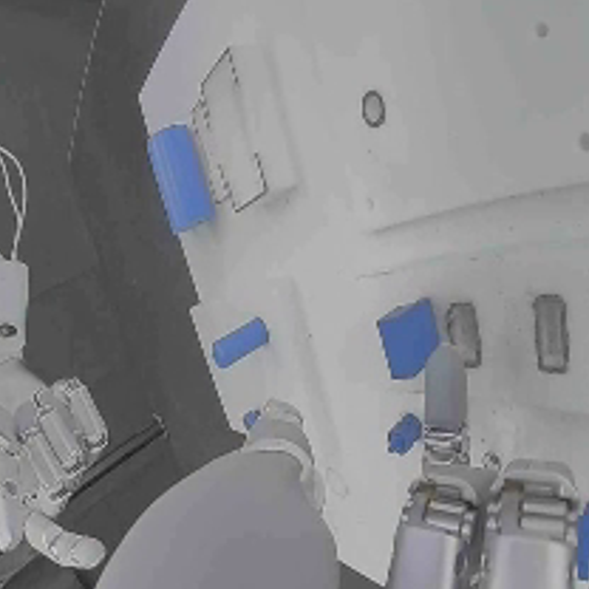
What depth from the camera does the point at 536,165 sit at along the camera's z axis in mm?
101

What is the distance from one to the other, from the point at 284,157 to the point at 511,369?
0.435ft

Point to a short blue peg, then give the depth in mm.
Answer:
(412,338), 139 mm

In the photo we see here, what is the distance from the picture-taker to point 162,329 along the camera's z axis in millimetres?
482

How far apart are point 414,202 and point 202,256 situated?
0.215 meters

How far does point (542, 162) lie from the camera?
0.099 metres

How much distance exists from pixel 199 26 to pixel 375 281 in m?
0.174

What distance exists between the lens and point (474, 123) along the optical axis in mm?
114

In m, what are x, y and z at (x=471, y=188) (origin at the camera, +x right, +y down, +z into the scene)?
(0.057, -0.031, 0.121)

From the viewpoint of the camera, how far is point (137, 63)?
0.328 metres

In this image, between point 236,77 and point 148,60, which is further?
point 148,60

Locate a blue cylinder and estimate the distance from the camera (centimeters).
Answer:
(179, 176), 25.6 centimeters

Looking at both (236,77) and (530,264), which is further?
(236,77)

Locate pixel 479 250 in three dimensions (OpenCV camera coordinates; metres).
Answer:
(0.065, -0.015, 0.130)

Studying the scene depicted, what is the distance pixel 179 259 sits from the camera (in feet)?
1.202

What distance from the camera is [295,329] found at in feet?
0.756

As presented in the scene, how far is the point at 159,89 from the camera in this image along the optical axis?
0.293 meters

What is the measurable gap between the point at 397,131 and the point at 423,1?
3.9 centimetres

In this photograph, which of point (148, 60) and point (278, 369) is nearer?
point (278, 369)
